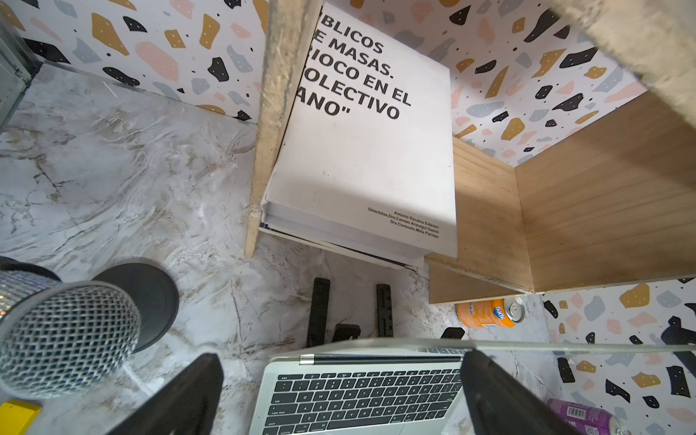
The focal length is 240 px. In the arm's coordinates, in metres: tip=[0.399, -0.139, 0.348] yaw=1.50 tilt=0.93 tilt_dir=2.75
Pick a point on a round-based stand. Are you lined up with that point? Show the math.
Round-based stand: pixel (143, 281)
Going straight down, the gripper lands at: (261, 344)
Gap right in the image ≈ -0.167 m
Gap up in the image ≈ 0.077 m
Image right, in the arm's axes = (cos(yaw), sin(yaw)) = (cos(1.50), sin(1.50)) = (0.071, 0.997)
Image up, in the arm's axes = (-sin(yaw), cos(yaw)) = (-0.997, 0.071)
Move = gap right · image right + gap up · image up = -0.167 · (0.071, 0.997) + 0.077 · (-0.997, 0.071) = (-0.089, -0.161) m
Target = tip + move = (0.399, -0.139) + (-0.089, -0.161) = (0.310, -0.300) m
Distance to move = √((-0.089)² + (-0.161)²) = 0.184 m
Lined up (within 0.02 m)? 0.184 ≥ 0.02, so no
